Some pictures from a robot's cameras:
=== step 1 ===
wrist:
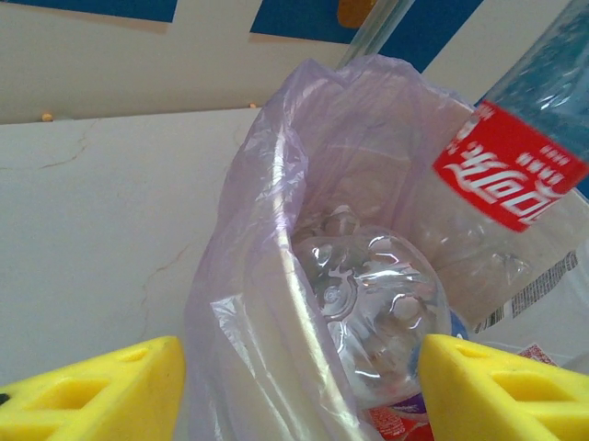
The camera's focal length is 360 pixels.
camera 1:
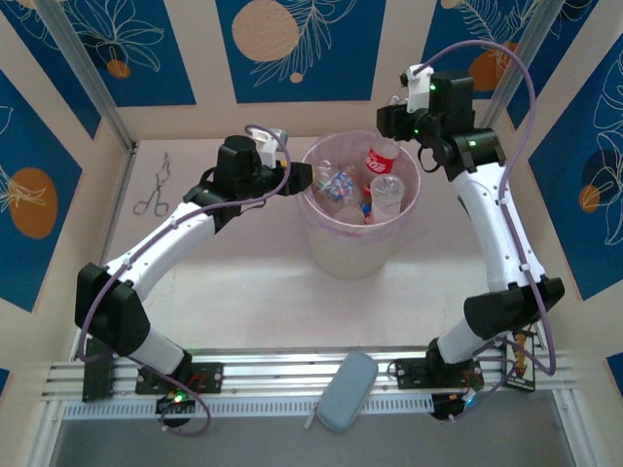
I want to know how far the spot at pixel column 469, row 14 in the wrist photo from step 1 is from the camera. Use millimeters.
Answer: 583mm.
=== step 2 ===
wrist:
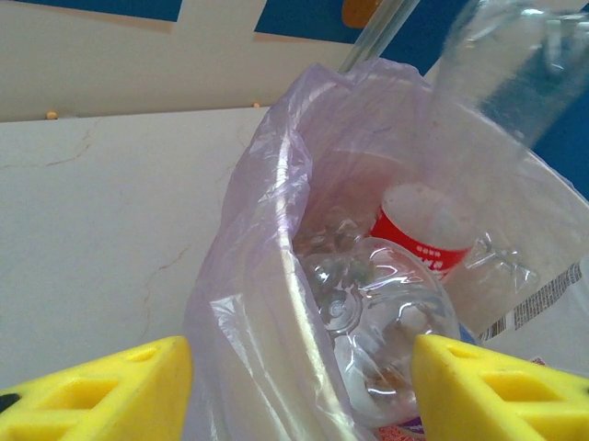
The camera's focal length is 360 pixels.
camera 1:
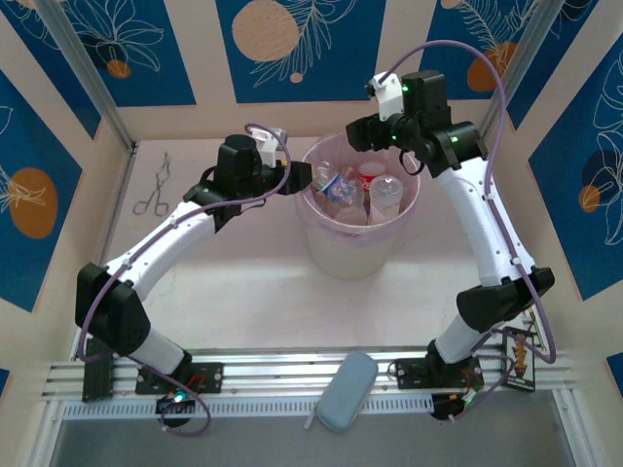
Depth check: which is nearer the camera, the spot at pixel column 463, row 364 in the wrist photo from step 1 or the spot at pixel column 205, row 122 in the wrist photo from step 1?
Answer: The spot at pixel column 463, row 364 in the wrist photo from step 1.
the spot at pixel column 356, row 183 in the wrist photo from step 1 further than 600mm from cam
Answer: Nope.
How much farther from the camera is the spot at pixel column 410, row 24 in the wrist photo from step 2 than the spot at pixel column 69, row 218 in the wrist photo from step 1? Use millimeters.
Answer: 275mm.
